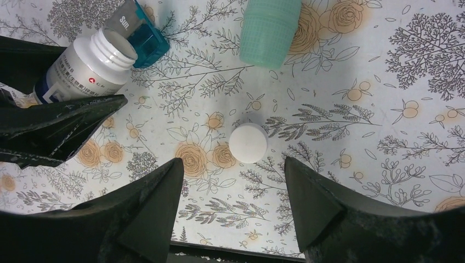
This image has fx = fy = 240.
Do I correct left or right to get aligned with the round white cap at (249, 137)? Right
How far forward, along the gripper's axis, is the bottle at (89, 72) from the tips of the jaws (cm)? About 7.7 centimetres
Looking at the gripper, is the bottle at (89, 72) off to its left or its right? Left
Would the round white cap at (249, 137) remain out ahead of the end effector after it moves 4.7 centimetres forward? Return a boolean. True
